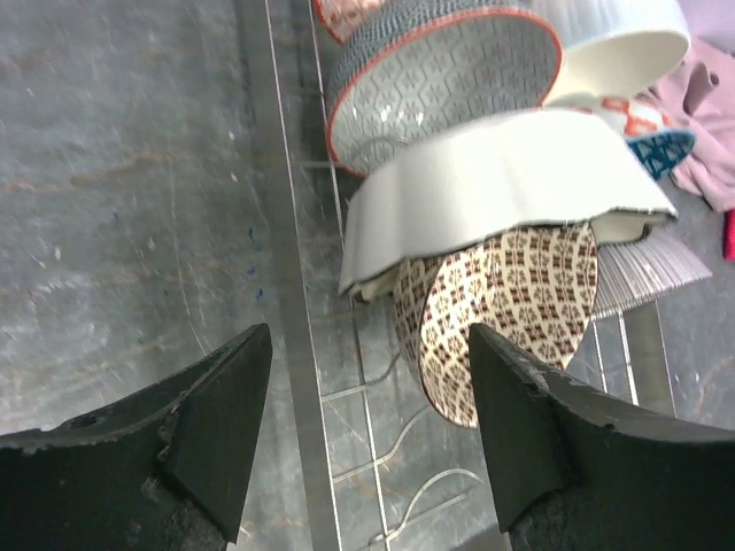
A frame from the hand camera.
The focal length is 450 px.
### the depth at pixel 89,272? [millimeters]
208 millimeters

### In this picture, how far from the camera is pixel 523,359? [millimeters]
108 millimeters

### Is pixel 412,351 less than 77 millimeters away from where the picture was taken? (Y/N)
N

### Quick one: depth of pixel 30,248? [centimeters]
19.7 centimeters

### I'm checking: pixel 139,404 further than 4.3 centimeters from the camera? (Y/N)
Y

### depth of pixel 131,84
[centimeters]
22.7 centimeters

